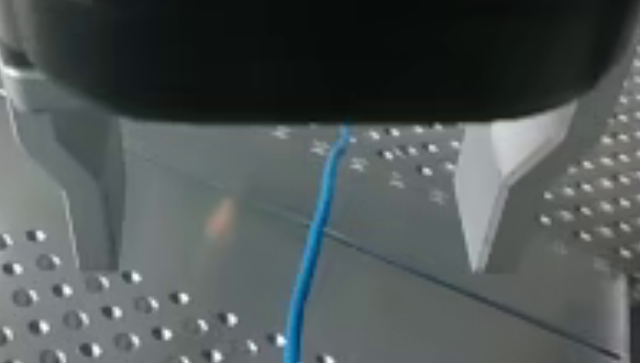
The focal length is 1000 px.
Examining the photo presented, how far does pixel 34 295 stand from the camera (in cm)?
35.3

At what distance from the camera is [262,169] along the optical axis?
0.45 m

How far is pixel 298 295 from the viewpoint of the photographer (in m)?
0.39

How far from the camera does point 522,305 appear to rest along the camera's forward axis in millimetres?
439

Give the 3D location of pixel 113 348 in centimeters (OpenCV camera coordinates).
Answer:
(-7.2, 5.9, 34.7)

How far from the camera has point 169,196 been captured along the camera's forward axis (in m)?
0.41

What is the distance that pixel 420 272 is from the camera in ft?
1.42

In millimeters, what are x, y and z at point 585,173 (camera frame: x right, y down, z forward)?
(136, -4, 533)

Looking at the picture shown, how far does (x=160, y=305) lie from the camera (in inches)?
14.54

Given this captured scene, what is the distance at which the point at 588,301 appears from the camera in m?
0.46

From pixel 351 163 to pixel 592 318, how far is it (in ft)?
0.41

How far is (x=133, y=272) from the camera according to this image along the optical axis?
37.7 cm

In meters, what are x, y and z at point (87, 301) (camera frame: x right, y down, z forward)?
(-0.085, 0.044, 0.358)
